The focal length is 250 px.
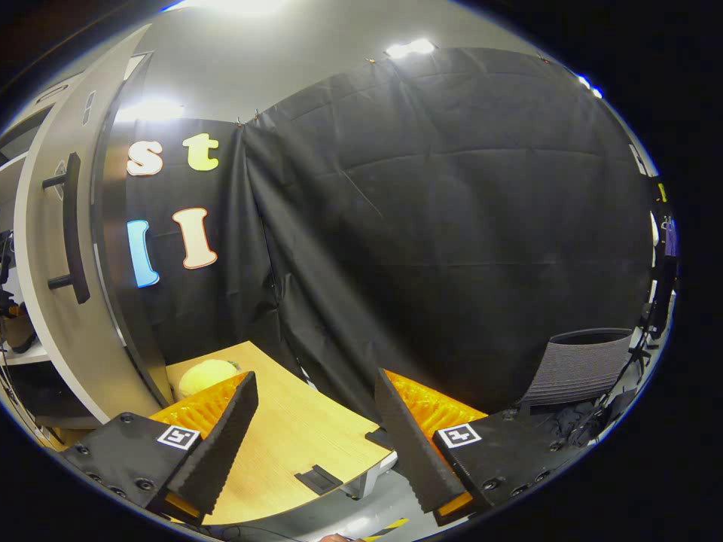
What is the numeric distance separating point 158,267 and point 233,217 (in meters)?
0.489

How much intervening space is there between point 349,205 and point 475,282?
0.478m

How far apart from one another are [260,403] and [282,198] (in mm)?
931

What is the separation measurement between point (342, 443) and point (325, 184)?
89.2 centimetres

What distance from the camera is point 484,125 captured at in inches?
19.02

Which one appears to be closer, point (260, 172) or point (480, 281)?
point (480, 281)

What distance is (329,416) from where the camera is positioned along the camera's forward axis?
1.604 feet

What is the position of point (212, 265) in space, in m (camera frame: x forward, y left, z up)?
(0.966, 0.691, 0.034)

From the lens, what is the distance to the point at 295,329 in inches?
39.91

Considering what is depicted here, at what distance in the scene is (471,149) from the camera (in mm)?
529

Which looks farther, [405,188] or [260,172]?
[260,172]

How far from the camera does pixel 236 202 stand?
1077mm

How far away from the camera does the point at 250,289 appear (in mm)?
1077

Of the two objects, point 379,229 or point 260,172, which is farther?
point 260,172

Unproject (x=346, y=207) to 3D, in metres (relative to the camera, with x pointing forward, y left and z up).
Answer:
(0.780, 0.044, 0.242)

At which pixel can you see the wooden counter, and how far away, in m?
(292, 436), 0.411 m

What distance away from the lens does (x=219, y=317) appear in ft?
3.200

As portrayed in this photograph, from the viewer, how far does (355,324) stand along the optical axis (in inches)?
33.32
